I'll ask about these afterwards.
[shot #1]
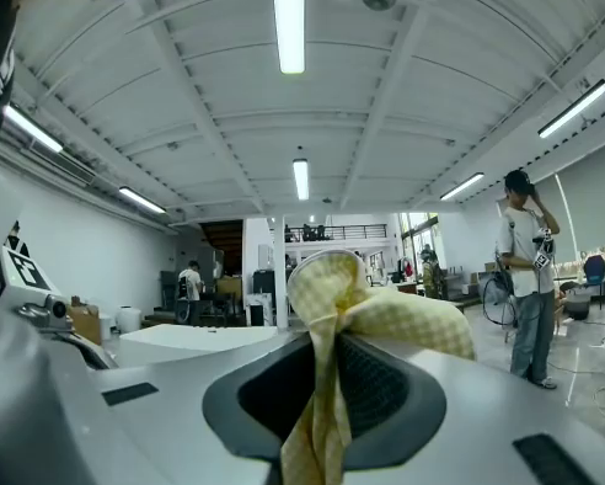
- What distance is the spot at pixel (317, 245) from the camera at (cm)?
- It's roughly 494 centimeters from the lens.
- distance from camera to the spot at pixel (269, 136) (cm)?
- Its depth is about 229 centimeters.
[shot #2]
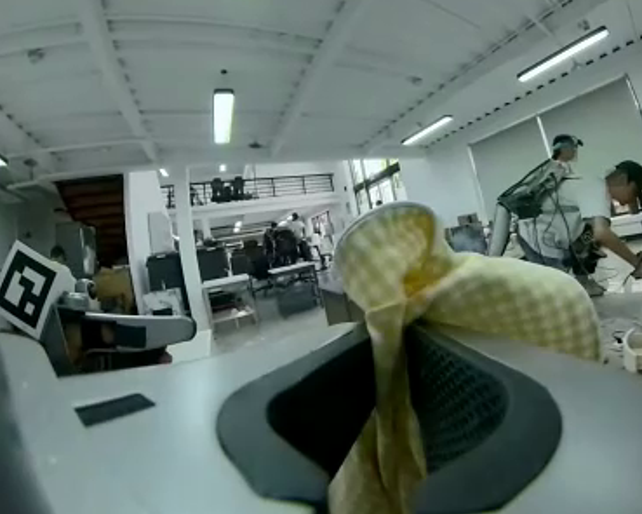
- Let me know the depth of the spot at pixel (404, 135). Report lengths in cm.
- 399 centimeters from the camera.
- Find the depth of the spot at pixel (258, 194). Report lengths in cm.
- About 517 centimeters from the camera.
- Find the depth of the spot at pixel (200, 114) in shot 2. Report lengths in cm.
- It's about 308 centimeters away.
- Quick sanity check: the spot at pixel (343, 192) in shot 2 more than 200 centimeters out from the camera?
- yes
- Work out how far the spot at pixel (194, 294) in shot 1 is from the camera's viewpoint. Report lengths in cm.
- Its depth is about 351 centimeters.
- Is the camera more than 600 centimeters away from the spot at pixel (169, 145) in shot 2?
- no
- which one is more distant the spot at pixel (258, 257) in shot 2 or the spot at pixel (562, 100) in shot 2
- Looks like the spot at pixel (258, 257) in shot 2.
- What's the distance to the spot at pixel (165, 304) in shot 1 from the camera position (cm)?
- About 467 centimeters from the camera.
